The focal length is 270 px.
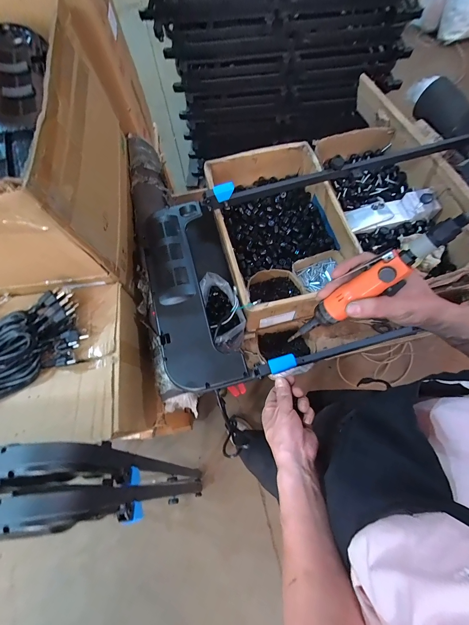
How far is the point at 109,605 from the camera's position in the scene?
1.160 meters

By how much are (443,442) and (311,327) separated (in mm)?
214

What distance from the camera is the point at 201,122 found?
4.799 ft

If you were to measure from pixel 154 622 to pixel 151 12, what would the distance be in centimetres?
253.1

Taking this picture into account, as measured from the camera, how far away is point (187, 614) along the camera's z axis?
1091mm

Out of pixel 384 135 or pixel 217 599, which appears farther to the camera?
pixel 217 599

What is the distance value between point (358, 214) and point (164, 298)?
682 millimetres

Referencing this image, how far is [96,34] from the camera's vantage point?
0.701 meters

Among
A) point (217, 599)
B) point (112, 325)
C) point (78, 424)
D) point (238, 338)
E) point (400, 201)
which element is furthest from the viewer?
point (217, 599)

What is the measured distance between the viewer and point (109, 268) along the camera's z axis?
605 millimetres

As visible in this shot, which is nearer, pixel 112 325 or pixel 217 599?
pixel 112 325

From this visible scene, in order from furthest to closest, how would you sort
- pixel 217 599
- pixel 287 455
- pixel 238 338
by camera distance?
pixel 217 599 → pixel 238 338 → pixel 287 455

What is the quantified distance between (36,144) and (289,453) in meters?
0.609

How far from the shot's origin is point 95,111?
2.438 feet

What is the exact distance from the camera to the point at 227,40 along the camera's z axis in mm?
1283

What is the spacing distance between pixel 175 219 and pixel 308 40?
4.112 ft

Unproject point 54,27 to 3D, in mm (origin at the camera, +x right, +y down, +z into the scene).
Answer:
(-368, -583, 557)

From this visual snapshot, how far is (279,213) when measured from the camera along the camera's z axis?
3.071 feet

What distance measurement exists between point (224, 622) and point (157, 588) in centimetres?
30.7

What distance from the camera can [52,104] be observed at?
470 mm

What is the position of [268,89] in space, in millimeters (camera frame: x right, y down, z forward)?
(185, -1204, 1472)

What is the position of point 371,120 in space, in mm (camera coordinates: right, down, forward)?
(584, -819, 1159)

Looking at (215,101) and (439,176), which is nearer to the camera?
(439,176)
